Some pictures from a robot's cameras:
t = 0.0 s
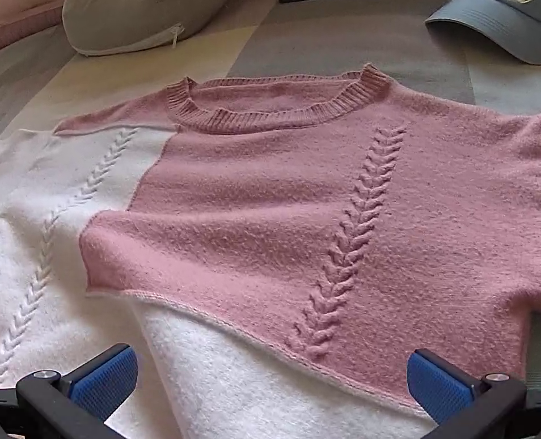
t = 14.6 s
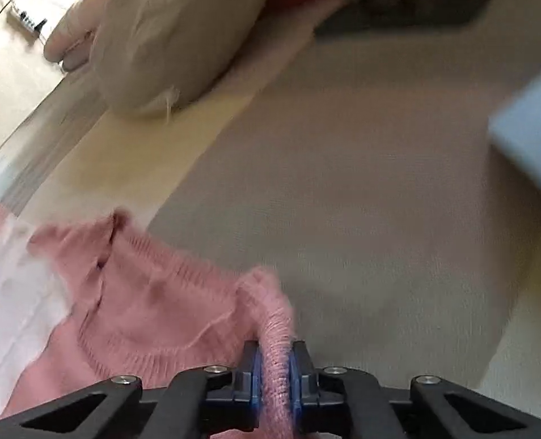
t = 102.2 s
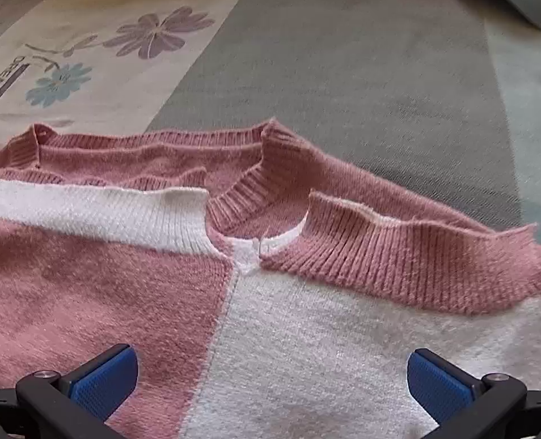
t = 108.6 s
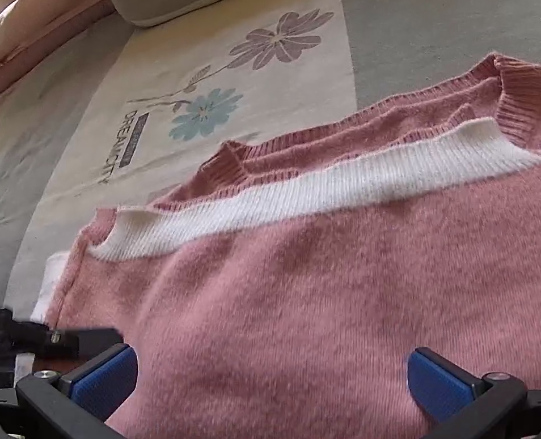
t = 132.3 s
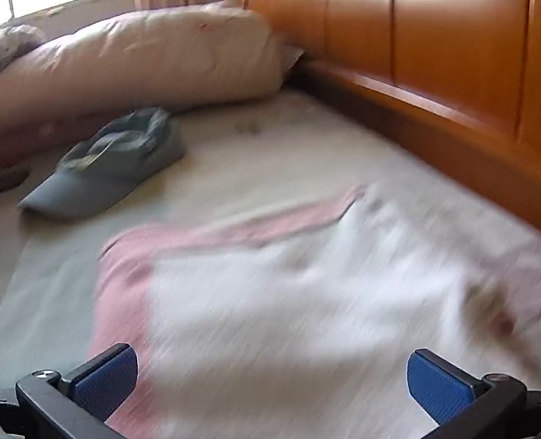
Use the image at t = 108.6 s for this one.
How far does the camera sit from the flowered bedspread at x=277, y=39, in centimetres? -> 38.1
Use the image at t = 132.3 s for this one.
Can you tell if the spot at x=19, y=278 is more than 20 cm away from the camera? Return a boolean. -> true
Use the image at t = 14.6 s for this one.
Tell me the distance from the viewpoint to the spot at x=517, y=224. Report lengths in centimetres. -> 15.2
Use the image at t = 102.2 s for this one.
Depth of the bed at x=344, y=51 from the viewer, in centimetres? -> 30.9
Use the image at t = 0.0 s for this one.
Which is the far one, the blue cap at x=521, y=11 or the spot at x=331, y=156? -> blue cap at x=521, y=11
